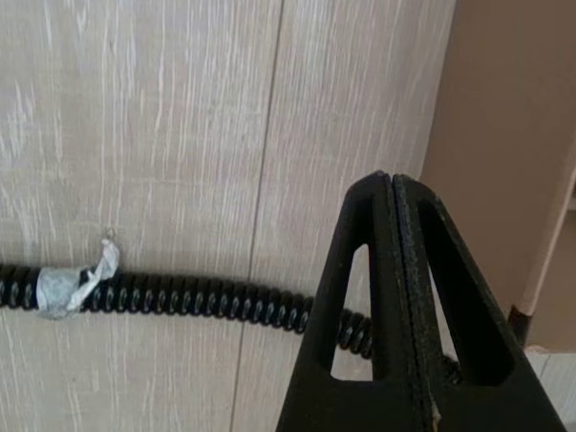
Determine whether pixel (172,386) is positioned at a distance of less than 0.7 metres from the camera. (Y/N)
Y.

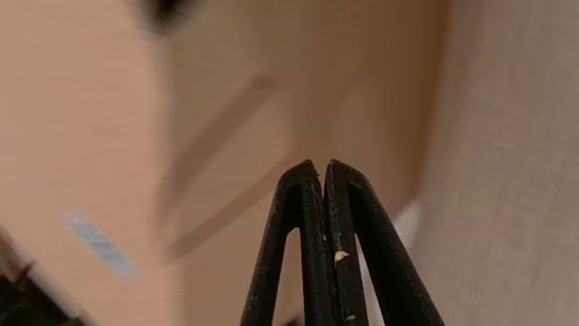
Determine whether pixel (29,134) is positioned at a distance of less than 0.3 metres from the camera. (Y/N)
Y.

